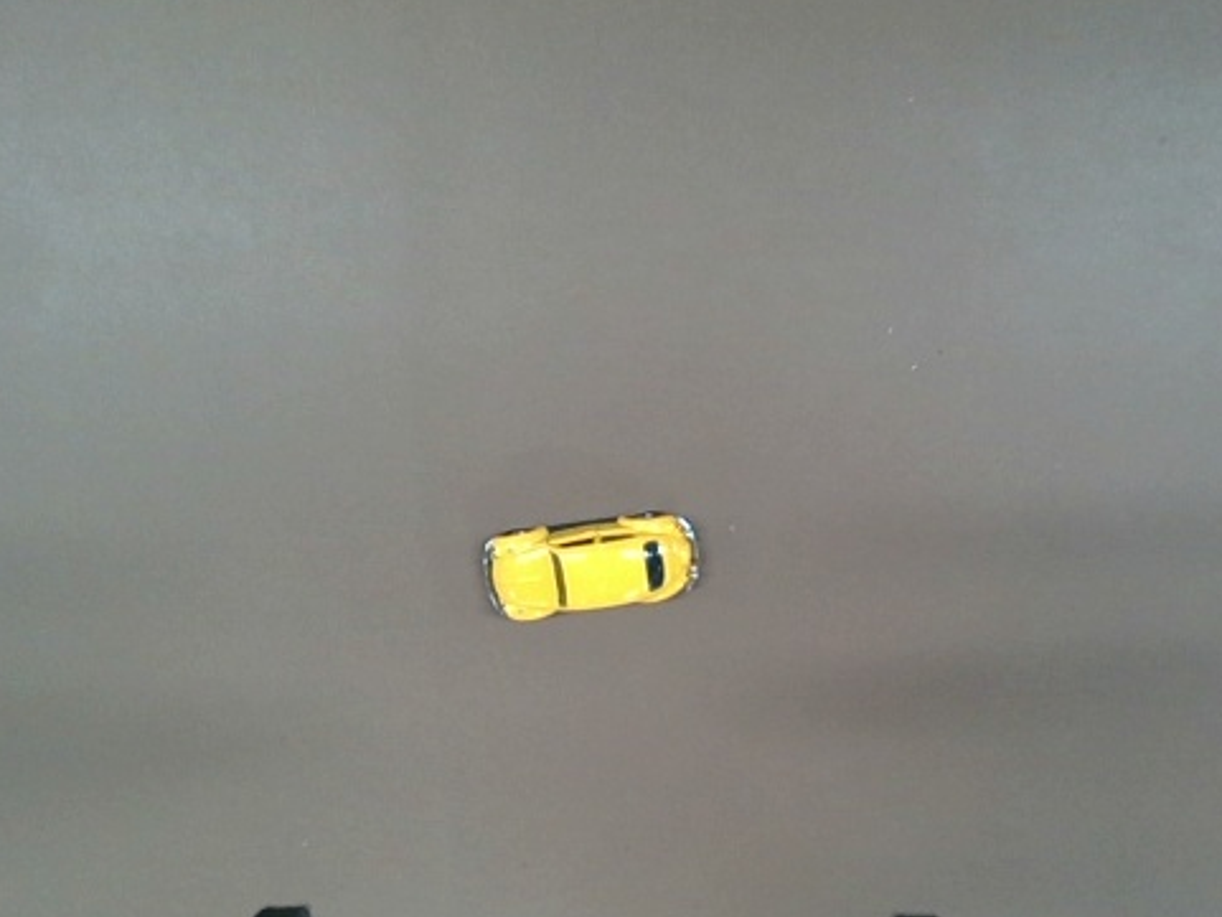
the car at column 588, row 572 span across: 0.044 meters
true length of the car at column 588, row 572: 0.111 meters
